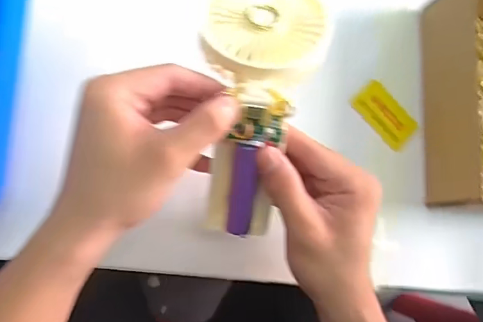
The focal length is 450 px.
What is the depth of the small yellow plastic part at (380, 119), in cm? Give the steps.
Edge pixels: (360, 88), (408, 140)
Physical size ≈ 6.7 cm
Size in pixels = √((408 − 360)² + (140 − 88)²) = 71 px
Depth = focal length × physical size ÷ size in pixels = 450 × 6.7 ÷ 71 = 42.5 cm
